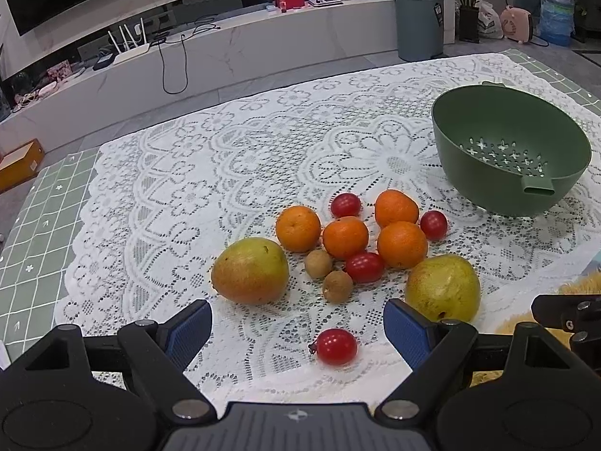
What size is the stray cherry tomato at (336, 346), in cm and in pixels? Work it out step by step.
Physical size ≈ 3.2 cm
Edges: (322, 363), (349, 332)
Size in pixels = √((349 - 322)² + (363 - 332)²) = 41 px
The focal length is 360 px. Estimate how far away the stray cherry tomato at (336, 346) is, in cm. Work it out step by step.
Distance from the camera = focal length · physical size / size in pixels = 360 · 3.2 / 41 = 28.1 cm
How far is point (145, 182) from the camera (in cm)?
50.9
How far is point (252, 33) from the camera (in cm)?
160.1
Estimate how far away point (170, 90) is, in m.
1.685
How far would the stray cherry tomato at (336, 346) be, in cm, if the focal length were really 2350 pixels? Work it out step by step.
Distance from the camera = focal length · physical size / size in pixels = 2350 · 3.2 / 41 = 183.4 cm
